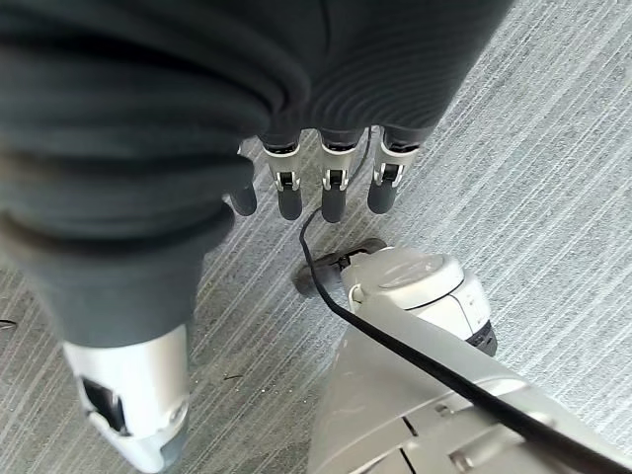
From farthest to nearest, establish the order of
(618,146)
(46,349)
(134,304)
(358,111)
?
(46,349) → (618,146) → (358,111) → (134,304)

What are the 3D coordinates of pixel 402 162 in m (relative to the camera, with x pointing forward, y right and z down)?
(0.171, 0.056, -0.049)

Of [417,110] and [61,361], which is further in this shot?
[61,361]

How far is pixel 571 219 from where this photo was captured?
53.3 cm

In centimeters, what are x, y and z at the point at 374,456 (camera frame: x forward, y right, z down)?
(11.4, 2.7, 7.5)

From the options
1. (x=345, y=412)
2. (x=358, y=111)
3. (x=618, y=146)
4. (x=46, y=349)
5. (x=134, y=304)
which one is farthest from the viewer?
(x=46, y=349)

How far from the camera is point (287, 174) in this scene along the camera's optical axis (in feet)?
0.611

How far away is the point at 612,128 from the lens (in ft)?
1.641

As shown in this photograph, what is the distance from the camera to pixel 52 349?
65.9 cm

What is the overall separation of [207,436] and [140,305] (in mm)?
746

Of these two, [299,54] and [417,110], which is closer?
[299,54]

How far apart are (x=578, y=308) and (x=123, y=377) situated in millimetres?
730

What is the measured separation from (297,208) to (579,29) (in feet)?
1.984

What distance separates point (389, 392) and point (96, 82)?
150 mm

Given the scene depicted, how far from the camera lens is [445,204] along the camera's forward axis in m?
0.548

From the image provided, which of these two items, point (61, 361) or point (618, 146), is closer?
point (618, 146)

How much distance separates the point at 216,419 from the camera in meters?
0.667

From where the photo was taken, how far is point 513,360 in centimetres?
58.6

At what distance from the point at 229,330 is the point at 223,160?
60.2 cm

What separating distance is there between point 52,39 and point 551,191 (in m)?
0.673

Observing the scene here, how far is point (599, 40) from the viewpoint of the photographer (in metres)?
0.478

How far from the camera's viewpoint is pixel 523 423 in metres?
0.101

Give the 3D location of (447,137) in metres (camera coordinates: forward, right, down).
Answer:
(0.528, 0.249, -0.193)
